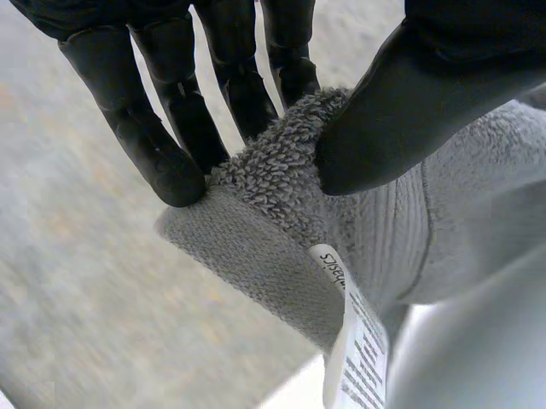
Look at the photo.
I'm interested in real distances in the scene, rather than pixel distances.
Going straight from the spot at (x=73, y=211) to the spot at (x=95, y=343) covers 19.4 centimetres.
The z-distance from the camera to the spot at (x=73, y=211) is 48.4 centimetres.
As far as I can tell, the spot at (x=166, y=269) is 50.6 centimetres from the camera.
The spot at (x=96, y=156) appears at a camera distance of 49.5 centimetres.
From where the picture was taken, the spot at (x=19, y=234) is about 46.7 centimetres away.
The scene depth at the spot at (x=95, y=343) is 47.8 centimetres.
